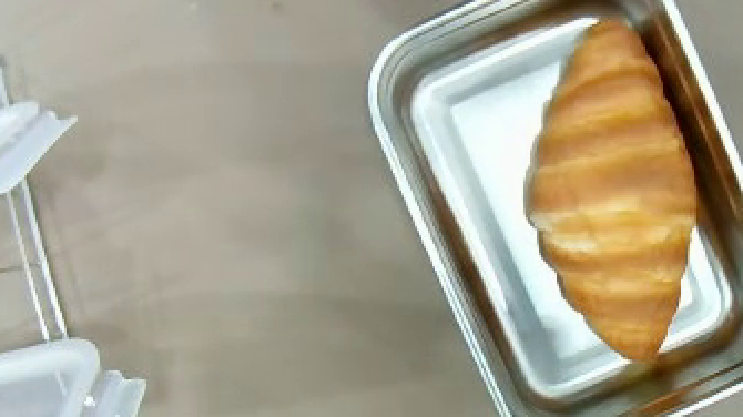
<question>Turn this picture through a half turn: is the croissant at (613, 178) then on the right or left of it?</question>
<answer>left</answer>
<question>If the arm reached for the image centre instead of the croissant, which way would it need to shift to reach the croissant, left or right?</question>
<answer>right</answer>
